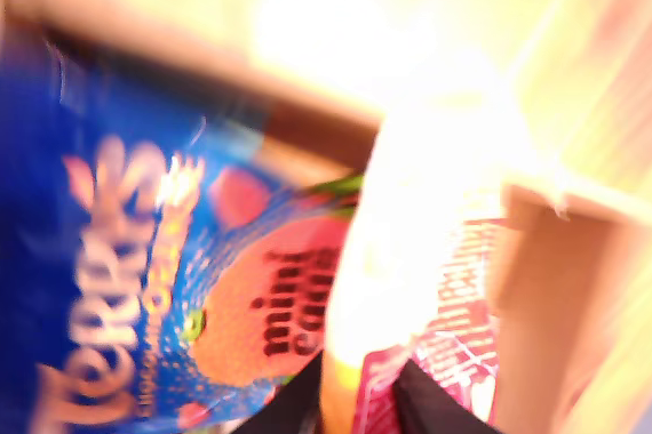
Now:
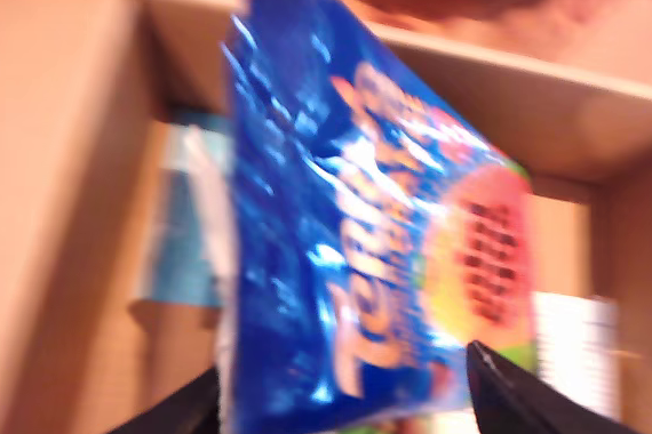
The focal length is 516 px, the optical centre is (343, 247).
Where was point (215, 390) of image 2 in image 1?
on the gripper
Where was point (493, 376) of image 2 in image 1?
on the gripper
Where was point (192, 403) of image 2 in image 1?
on the gripper
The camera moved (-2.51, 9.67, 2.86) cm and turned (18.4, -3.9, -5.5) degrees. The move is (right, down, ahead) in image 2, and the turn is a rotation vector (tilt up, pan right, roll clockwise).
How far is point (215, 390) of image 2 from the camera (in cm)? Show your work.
Same point in image 1: it moves with the camera, so can't triangulate
Depth ≈ 10.6 cm
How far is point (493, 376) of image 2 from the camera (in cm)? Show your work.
Same point in image 1: it moves with the camera, so can't triangulate
Depth ≈ 11.1 cm
